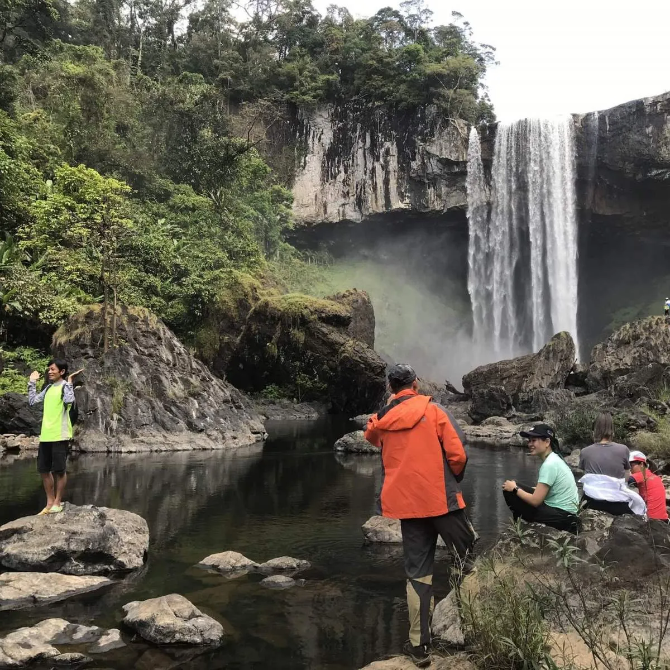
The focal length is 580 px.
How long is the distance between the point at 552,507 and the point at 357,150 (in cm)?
4071

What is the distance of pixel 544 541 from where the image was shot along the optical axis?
13.6 ft

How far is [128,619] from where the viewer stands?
13.9ft

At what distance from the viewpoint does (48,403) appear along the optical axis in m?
6.54

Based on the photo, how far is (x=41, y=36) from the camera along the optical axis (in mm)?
30438

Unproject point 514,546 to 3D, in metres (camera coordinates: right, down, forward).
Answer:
(1.29, 1.52, 4.14)

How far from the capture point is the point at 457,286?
4650cm

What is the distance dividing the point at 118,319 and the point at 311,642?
1502 centimetres

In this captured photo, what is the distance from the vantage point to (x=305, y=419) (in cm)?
2642

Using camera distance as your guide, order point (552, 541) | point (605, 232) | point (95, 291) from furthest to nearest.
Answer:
point (605, 232)
point (95, 291)
point (552, 541)

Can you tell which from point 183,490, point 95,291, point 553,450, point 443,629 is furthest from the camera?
point 95,291

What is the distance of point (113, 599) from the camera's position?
15.8 feet

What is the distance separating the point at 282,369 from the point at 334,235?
19377 mm

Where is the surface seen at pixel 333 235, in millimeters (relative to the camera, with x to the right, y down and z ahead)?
(-108, -7738, 44781)

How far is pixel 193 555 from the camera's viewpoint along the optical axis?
239 inches

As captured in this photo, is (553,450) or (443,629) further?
(553,450)

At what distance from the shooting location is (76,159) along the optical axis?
26266 millimetres

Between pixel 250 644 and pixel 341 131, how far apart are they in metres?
42.3

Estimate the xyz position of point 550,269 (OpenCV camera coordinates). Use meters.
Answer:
(14.37, -4.37, 38.41)

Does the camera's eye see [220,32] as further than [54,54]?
Yes

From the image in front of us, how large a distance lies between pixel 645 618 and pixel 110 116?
3116 cm

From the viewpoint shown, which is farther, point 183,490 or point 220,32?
point 220,32

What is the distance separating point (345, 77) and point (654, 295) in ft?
88.9
